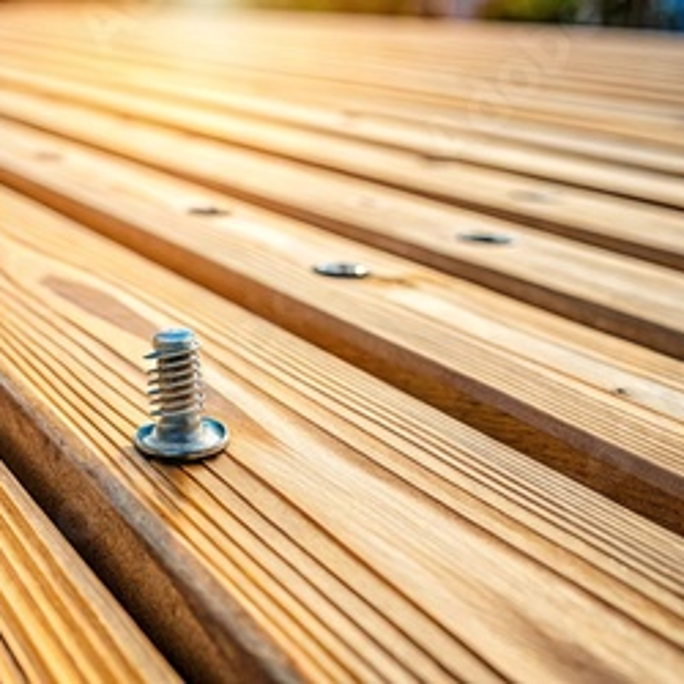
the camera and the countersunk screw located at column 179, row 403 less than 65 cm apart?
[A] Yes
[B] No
A
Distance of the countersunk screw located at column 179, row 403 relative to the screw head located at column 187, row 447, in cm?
1.0 cm
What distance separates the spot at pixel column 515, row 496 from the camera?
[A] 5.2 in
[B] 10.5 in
B
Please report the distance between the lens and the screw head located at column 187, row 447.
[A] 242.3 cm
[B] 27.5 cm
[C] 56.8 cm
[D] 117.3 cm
B
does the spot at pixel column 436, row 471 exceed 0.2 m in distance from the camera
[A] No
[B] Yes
B
